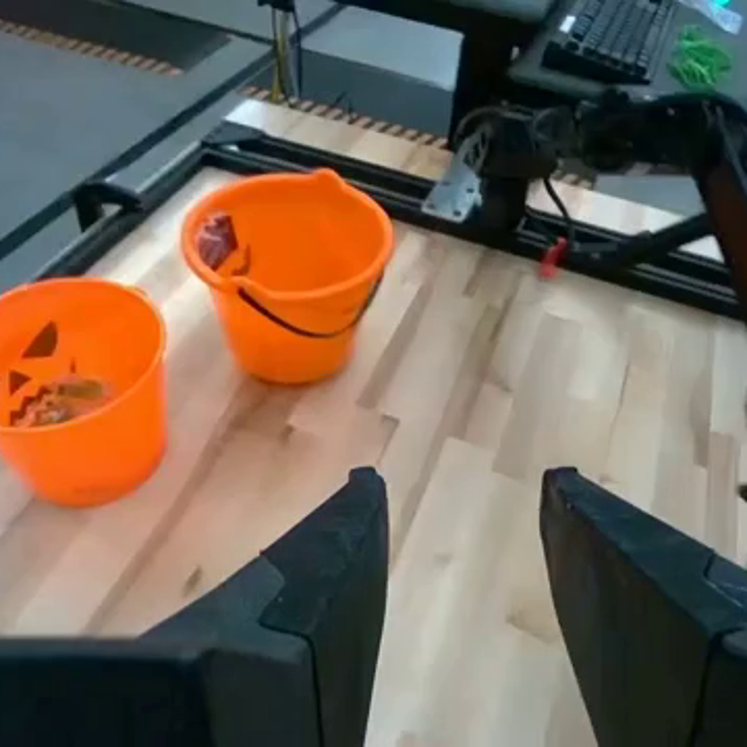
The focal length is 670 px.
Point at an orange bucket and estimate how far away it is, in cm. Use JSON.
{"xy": [65, 328], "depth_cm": 52.7}
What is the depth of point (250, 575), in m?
0.07
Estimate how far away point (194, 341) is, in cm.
63.4
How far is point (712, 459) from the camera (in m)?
0.60
